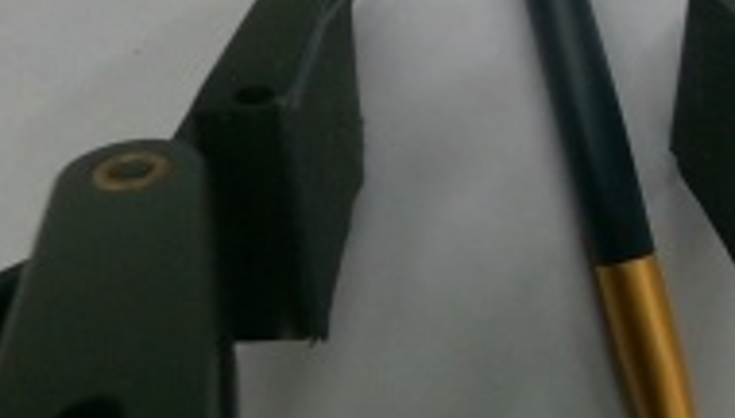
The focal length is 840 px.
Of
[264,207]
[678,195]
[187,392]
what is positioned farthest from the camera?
[678,195]

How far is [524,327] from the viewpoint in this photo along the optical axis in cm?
10.7

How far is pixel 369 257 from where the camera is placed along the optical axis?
0.108m

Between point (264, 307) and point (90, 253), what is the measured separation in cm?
1.9

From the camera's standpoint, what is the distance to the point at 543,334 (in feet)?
0.352

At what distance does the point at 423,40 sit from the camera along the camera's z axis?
10.7 centimetres

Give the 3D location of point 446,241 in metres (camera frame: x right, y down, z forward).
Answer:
(0.010, 0.004, 0.108)

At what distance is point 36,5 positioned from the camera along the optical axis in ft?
0.363

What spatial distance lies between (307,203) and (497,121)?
0.038 meters

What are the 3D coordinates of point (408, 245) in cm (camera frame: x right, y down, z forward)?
(0.5, 0.5, 10.8)

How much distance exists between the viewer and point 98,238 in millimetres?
66

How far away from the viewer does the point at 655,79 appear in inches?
4.12

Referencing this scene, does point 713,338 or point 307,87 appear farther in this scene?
point 713,338

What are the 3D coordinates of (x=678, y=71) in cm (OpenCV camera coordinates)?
(3.8, -1.7, 9.9)

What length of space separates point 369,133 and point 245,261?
0.035 m

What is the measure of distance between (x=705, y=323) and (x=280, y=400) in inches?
2.15

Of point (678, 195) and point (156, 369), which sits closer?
point (156, 369)

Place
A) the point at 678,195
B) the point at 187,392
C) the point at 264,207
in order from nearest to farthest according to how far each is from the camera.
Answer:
the point at 187,392 < the point at 264,207 < the point at 678,195

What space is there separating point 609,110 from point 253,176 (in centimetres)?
5.0

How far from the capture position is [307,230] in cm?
7.7

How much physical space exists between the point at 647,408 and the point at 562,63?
0.144ft

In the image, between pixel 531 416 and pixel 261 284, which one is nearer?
pixel 261 284

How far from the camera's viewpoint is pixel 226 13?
109 millimetres
